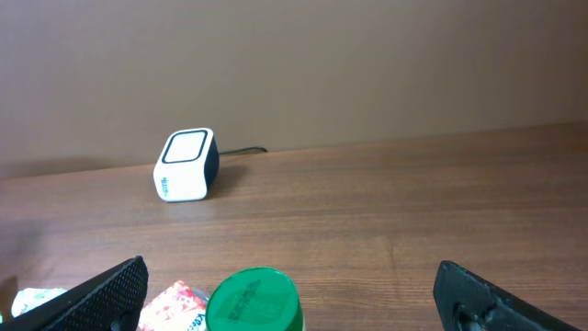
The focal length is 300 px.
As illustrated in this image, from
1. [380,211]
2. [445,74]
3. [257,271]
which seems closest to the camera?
[257,271]

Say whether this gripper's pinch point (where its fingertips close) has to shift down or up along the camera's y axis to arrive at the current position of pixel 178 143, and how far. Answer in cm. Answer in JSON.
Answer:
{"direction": "up", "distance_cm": 7.2}

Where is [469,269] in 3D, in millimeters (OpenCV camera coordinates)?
(183, 109, 305)

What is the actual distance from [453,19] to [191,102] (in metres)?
0.508

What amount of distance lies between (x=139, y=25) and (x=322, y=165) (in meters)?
0.428

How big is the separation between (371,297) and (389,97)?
0.400m

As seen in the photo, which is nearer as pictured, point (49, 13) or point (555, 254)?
point (555, 254)

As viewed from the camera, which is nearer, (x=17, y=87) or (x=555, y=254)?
(x=555, y=254)

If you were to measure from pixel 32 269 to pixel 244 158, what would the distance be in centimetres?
37.7

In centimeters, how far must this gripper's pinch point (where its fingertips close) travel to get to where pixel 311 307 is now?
22.4

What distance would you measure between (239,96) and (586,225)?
0.552 metres

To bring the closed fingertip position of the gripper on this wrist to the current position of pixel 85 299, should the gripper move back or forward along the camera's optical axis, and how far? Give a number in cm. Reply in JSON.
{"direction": "back", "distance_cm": 2.7}

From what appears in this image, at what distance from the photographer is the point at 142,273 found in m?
0.093

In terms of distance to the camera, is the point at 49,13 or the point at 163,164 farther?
the point at 49,13

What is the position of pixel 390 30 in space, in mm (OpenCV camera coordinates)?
(175, -234, 521)

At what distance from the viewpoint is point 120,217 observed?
49.1cm

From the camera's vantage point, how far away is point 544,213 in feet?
1.190

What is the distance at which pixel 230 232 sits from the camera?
0.417 m

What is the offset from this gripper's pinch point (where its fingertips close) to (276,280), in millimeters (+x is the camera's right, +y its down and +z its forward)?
(-11, 52, 126)

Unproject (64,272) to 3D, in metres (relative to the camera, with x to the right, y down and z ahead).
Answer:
(-0.298, 0.142, 0.388)

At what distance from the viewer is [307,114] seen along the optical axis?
0.605 meters

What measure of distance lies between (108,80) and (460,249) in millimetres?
677

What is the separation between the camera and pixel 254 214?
44.5 cm

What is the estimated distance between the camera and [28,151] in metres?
0.697

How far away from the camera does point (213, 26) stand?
53.9 cm

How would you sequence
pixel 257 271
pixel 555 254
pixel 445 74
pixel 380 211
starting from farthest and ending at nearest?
pixel 445 74 → pixel 380 211 → pixel 555 254 → pixel 257 271

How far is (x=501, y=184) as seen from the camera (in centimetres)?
42.9
